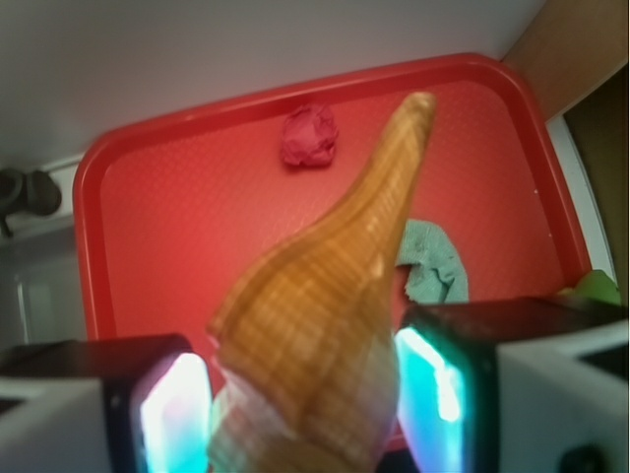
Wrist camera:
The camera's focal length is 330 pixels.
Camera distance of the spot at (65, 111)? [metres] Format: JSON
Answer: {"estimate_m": 0.252}
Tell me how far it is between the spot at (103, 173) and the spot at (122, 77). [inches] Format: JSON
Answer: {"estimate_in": 3.5}
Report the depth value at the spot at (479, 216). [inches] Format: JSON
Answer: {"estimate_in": 10.3}
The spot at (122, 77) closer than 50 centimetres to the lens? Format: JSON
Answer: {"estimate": true}
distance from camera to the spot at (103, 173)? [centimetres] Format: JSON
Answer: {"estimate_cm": 28.3}
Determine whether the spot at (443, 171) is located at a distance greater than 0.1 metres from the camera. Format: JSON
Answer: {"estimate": true}
